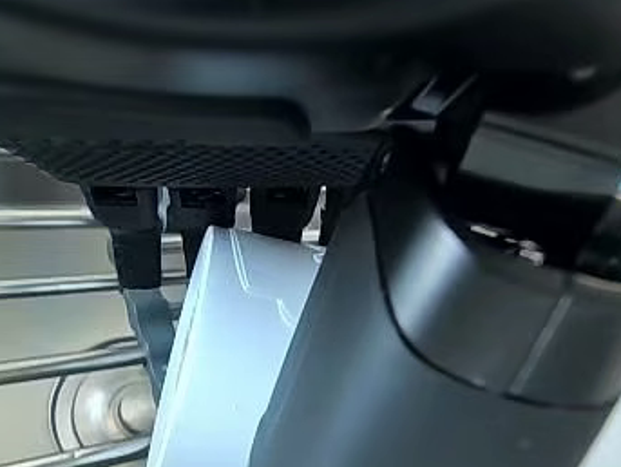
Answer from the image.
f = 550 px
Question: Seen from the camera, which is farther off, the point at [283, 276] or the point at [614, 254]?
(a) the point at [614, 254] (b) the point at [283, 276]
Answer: (b) the point at [283, 276]

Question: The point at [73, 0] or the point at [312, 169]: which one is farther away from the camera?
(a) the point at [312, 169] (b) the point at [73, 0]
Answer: (a) the point at [312, 169]

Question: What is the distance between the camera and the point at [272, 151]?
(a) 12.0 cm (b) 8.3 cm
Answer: (b) 8.3 cm

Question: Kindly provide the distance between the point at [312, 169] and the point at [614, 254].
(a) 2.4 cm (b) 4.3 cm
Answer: (b) 4.3 cm

